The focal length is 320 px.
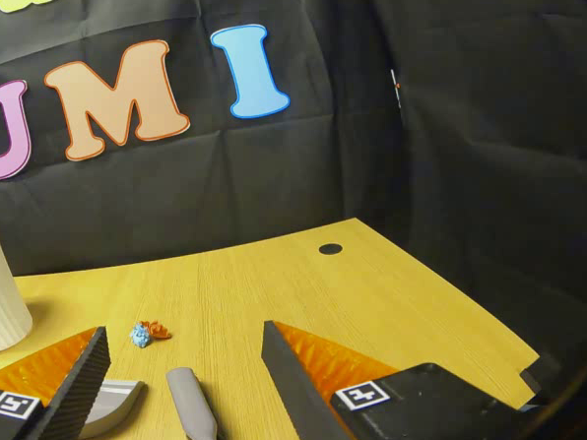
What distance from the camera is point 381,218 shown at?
3.525 feet

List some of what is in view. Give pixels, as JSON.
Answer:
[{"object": "small broom", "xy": [200, 431]}]

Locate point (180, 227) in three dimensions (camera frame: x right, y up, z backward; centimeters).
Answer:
(-31.6, -2.8, -84.6)

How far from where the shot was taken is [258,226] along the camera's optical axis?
3.019 ft

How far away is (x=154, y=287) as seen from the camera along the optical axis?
2.206 feet

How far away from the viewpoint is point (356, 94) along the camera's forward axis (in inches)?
35.80

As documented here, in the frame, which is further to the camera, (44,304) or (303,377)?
(44,304)

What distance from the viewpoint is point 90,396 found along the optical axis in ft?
0.322

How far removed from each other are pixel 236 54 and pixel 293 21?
237 mm

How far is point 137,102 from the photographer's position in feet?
2.309

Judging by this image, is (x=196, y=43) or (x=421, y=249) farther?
(x=421, y=249)

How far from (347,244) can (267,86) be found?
53.3 centimetres

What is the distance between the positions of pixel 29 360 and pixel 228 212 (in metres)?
0.802

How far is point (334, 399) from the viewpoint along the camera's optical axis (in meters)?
0.094

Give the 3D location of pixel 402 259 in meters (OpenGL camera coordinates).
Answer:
(0.264, -0.105, -0.708)

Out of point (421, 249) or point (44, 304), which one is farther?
point (421, 249)

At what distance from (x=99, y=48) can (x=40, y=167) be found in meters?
0.433

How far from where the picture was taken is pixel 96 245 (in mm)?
774
